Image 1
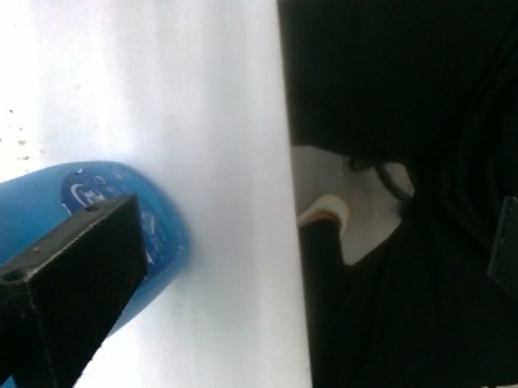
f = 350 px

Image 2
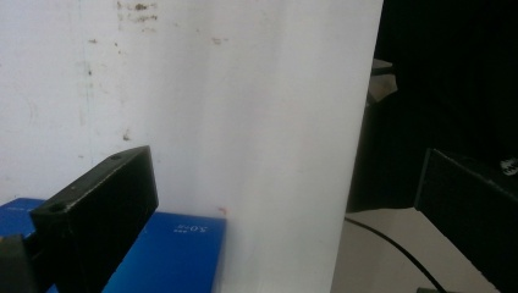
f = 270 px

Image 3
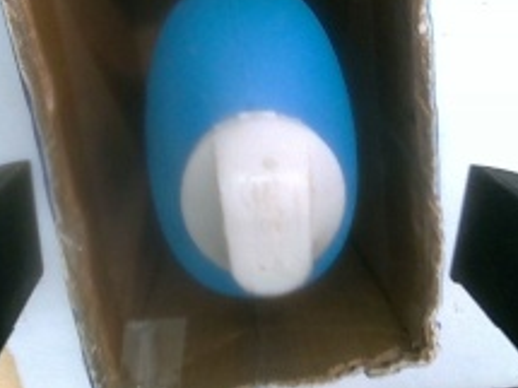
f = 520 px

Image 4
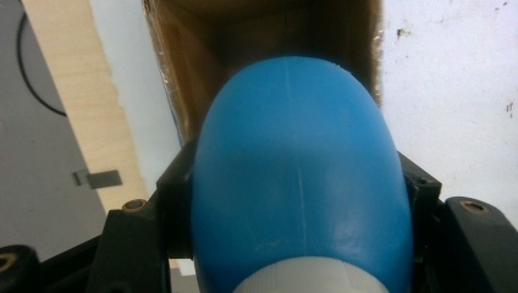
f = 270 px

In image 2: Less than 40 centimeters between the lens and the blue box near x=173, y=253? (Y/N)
Y
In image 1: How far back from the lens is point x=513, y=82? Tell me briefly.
The camera is 28.0 centimeters from point x=513, y=82.
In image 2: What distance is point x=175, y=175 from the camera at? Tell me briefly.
30.2 centimeters from the camera.
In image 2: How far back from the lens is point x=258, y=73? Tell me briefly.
I'd say 27.6 centimeters.
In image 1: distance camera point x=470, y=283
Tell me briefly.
32.3 centimeters or so.
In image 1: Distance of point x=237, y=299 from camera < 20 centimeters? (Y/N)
N
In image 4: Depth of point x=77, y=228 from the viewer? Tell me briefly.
111.9 centimeters, roughly.
